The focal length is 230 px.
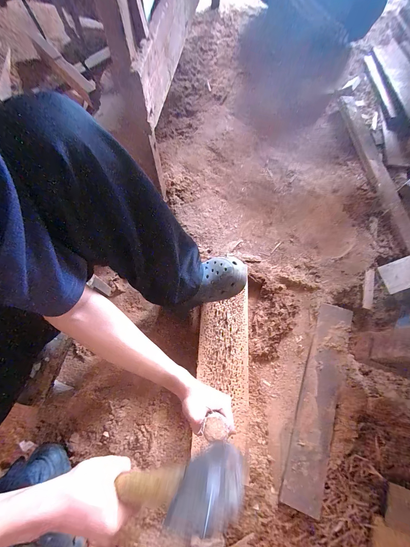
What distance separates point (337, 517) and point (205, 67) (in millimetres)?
1507

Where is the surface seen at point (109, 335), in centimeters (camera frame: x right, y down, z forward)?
(-14.0, 9.4, 32.2)

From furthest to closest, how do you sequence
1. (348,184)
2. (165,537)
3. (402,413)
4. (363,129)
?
(363,129), (348,184), (402,413), (165,537)

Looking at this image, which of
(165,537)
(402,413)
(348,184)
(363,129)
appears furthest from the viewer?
(363,129)

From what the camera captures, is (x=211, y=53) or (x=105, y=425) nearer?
(x=105, y=425)

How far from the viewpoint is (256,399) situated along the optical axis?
548 mm

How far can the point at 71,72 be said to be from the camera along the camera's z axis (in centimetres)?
58.0

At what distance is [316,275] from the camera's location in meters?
0.69

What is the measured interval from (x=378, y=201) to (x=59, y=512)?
1.03 metres

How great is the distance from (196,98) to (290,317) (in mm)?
876

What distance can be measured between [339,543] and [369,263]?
2.250 feet

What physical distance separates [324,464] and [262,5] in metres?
1.74

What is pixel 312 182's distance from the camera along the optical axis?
82.1cm

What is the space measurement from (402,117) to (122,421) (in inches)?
53.99

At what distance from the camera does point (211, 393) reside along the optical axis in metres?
0.37

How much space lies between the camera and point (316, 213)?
2.499 ft

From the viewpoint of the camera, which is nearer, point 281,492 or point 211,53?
point 281,492

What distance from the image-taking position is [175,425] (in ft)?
1.74

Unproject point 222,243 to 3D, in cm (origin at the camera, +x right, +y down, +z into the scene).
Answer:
(5.2, -8.7, 72.7)

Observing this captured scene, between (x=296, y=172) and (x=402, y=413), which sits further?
(x=296, y=172)

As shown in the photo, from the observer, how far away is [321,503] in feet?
1.49

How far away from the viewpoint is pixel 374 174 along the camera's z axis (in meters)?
0.83

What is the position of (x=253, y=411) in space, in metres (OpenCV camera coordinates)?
(0.117, 0.341, 0.528)
